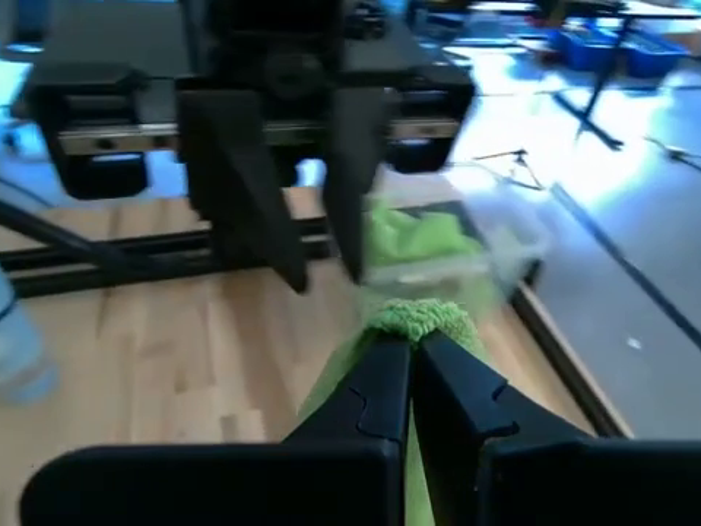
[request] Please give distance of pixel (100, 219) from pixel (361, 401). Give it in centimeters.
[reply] Roughly 76.9 centimeters in a straight line.
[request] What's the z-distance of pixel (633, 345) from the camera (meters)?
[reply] About 1.769 meters.
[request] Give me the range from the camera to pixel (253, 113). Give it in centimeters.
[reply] Roughly 17.6 centimeters from the viewpoint.
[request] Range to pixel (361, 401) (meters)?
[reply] Depth: 0.069 meters.
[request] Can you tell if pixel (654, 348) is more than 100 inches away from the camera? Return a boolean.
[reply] false
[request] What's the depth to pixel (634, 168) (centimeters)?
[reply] It's about 277.1 centimeters away.
